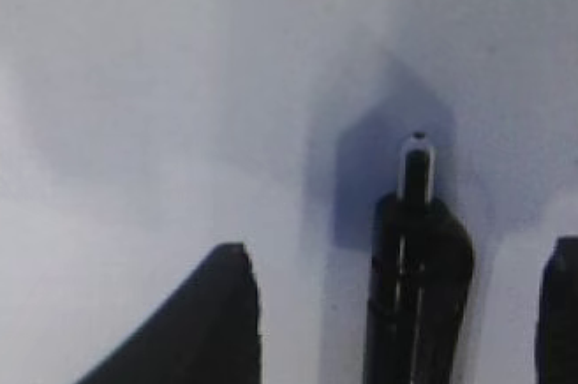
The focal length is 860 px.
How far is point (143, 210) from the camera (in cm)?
13.9
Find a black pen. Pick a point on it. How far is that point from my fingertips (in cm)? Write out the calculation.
Where the fingertips would meet: at (392, 266), depth ≈ 12.1 cm
Black pen: at (414, 349), depth ≈ 13.2 cm
Ahead = object depth − fingertip depth = 13.2 − 12.1 = 1.1 cm
Right of the fingertips ≈ 0.3 cm
Down from the fingertips ≈ 1.5 cm
Total distance = √(ahead² + right² + down²) = √(1.1² + 0.3² + 1.5²) = 1.9 cm
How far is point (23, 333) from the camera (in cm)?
14.7
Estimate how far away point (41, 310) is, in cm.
14.6
